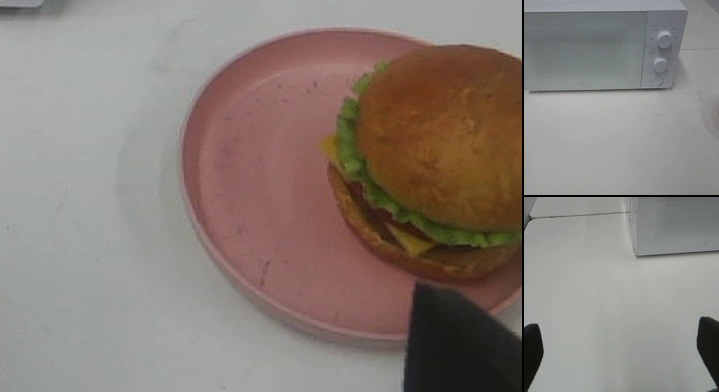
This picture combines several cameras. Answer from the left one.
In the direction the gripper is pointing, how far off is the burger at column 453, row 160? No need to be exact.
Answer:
216 millimetres
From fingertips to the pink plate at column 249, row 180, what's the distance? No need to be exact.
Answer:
326 millimetres
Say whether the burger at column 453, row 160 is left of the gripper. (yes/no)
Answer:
no
